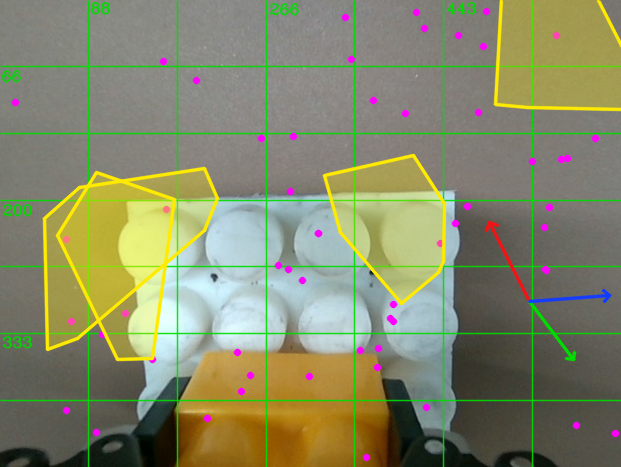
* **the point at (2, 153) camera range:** 18.1 centimetres.
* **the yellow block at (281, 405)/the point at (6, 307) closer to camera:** The yellow block at (281, 405).
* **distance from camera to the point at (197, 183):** 18.2 centimetres.
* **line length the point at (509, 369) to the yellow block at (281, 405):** 11.3 centimetres.
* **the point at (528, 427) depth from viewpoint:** 19.8 centimetres.
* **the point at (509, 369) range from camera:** 19.3 centimetres.
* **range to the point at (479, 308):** 18.9 centimetres.
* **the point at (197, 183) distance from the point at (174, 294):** 4.4 centimetres.
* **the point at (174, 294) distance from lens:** 17.6 centimetres.
